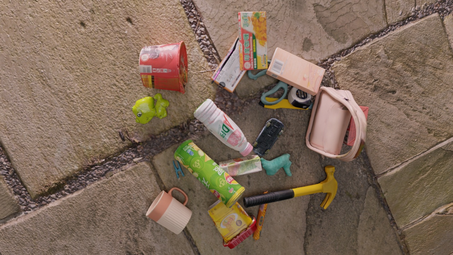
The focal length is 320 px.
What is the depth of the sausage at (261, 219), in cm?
100.0
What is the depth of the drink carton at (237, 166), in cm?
96.0
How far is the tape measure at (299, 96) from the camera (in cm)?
95.5
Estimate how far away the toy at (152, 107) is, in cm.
92.6
